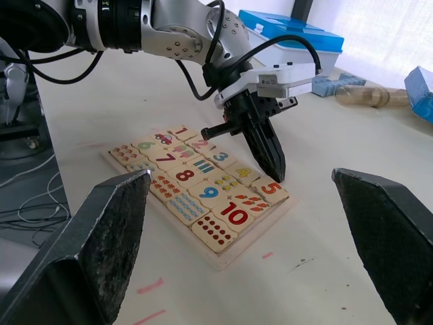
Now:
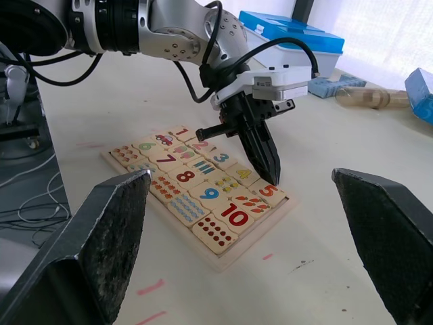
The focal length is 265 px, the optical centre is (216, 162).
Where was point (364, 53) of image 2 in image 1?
[363, 52]
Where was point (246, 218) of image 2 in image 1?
[246, 216]
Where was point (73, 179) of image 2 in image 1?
[72, 178]
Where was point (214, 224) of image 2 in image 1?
[213, 223]
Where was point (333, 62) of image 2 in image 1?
[333, 61]
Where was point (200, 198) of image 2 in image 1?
[200, 196]
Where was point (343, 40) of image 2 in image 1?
[342, 38]
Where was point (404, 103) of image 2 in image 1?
[404, 101]
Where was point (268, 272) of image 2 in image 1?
[267, 271]
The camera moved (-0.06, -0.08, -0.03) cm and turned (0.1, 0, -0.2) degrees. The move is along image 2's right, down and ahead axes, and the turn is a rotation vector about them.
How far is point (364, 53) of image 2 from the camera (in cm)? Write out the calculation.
Same point in image 1: (363, 52)
Lens distortion: small
Without the rotation = (363, 52) rotated by (-0.1, 0, 0.2) degrees = (363, 53)
Parallax in x = 363 - 364 = -1 px, too small to triangulate
Estimated depth ~ 81.9 cm
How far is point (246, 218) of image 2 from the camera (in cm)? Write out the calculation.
Same point in image 1: (246, 216)
Lens distortion: small
Without the rotation = (246, 216) rotated by (-0.1, 0, 0.2) degrees = (246, 217)
Parallax in y = 217 - 218 = -1 px, too small to triangulate
Estimated depth ~ 25.7 cm
